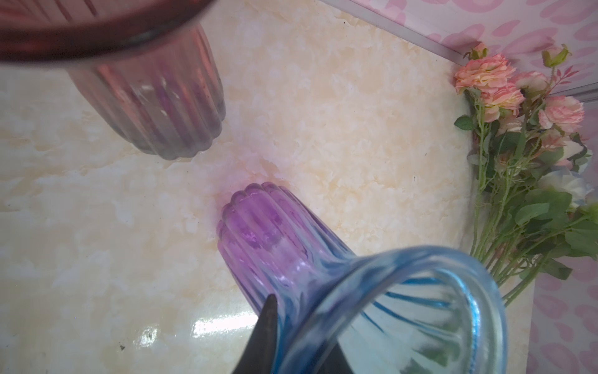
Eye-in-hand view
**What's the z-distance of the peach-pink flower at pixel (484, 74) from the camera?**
34.1 cm

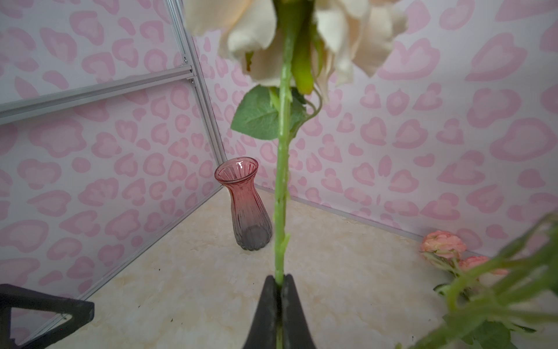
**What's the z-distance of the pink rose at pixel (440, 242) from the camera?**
39.6 cm

